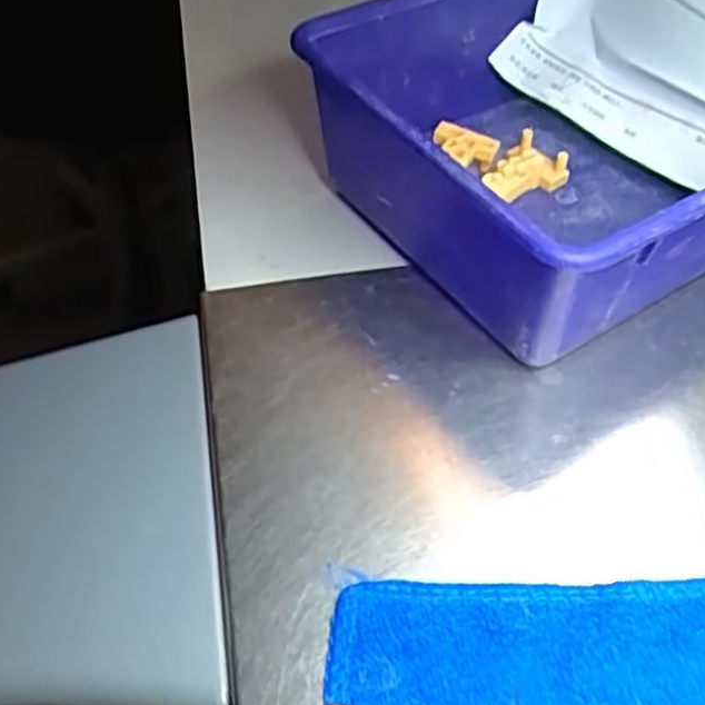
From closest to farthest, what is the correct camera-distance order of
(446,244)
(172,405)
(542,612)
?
(542,612)
(446,244)
(172,405)

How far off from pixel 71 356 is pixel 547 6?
25.4 centimetres

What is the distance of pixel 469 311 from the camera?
0.297 metres

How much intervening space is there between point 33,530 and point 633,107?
31.1 centimetres

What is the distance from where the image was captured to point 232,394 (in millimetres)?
287

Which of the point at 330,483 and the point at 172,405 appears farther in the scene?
the point at 172,405

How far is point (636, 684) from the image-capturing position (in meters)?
0.212

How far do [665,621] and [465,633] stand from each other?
2.24 inches

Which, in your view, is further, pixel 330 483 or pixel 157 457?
pixel 157 457

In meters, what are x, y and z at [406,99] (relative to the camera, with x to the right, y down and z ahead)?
(0.023, -0.108, 0.349)

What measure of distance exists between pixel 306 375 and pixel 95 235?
4.552 ft

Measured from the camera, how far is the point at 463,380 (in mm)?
284

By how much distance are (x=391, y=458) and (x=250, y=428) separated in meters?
0.049

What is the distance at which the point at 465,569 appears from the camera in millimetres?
238

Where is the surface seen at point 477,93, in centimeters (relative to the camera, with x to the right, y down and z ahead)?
(5.8, -11.8, 37.4)

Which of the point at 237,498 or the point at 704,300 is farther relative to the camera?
the point at 704,300

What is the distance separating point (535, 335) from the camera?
26.9cm

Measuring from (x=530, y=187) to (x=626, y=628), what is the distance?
0.639ft

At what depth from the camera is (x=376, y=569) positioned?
0.789 feet

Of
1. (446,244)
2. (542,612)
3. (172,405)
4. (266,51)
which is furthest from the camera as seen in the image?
(266,51)

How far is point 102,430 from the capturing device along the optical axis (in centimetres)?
34.0

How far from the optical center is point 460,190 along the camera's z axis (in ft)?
0.826

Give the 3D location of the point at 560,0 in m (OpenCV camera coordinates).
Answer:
(0.093, -0.157, 0.363)
